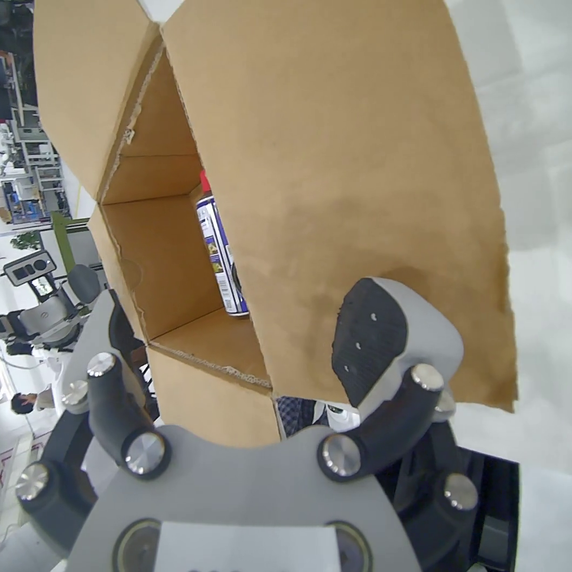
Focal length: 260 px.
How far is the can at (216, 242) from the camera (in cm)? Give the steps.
Physical size ≈ 16.0 cm
Opposite edges: (203, 198), (238, 316)
Apparent size = √((238 - 203)² + (316 - 198)²) = 123 px
Distance from the camera = focal length · physical size / apparent size = 260 · 16.0 / 123 = 33.8 cm
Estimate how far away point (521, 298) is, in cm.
17.1
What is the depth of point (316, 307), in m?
0.13
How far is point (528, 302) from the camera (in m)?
0.17
